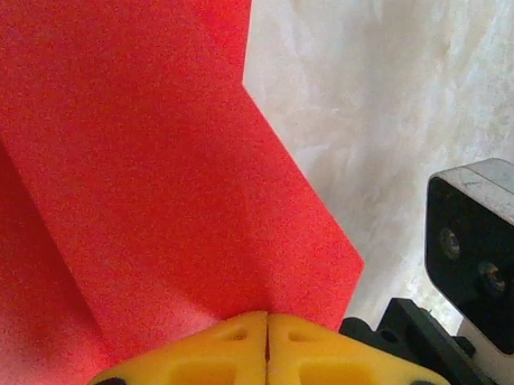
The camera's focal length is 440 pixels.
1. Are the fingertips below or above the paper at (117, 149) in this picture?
below
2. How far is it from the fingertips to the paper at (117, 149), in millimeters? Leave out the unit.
50
